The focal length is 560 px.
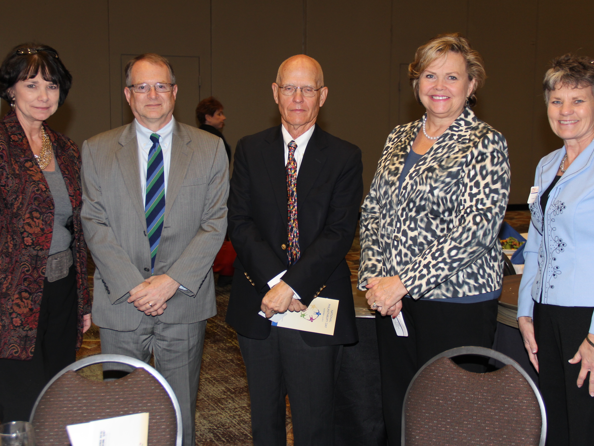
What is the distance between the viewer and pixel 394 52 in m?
9.97

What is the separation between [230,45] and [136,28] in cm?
148

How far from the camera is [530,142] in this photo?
36.1 feet

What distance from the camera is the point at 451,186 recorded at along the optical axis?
6.52ft

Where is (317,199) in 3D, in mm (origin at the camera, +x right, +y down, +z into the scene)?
(80, -91, 2155)

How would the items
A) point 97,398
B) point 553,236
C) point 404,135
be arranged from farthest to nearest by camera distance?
point 404,135 → point 553,236 → point 97,398

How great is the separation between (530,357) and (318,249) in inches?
35.1

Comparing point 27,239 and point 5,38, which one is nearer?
point 27,239

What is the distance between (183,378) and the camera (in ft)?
7.35

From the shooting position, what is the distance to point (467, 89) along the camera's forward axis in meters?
2.10

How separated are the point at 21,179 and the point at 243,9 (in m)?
7.67

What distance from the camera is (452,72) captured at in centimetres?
204

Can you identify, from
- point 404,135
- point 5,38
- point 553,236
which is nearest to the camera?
point 553,236

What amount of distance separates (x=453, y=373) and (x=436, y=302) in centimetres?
46

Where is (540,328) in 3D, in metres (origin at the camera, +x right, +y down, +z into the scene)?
(0.87, 0.38, 1.98)

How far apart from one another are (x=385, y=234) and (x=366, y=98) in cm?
813

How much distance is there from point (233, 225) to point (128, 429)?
118 cm

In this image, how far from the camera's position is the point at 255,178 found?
2.23 metres

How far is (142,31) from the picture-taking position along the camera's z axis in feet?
28.0

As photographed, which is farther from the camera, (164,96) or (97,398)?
(164,96)

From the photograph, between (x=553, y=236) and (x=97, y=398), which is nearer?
(x=97, y=398)

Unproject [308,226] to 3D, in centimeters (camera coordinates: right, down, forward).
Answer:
(5, 2, 217)

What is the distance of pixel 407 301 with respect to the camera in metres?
2.08
